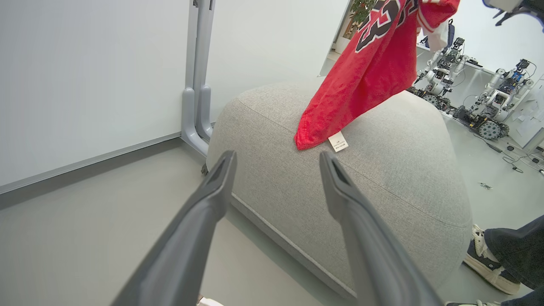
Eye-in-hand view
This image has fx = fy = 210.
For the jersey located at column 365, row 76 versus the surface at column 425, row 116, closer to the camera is the jersey located at column 365, row 76.
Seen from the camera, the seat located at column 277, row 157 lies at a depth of 0.418 m.
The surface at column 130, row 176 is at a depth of 0.625 m.
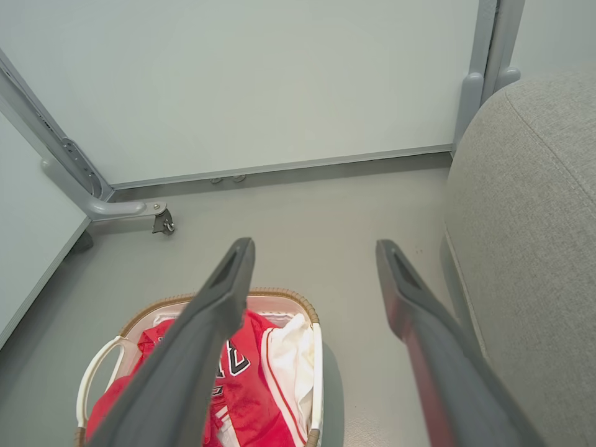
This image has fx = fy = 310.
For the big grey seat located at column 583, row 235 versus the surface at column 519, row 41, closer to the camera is the big grey seat located at column 583, row 235.
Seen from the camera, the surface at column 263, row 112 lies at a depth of 0.732 m.
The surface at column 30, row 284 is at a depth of 0.665 m.
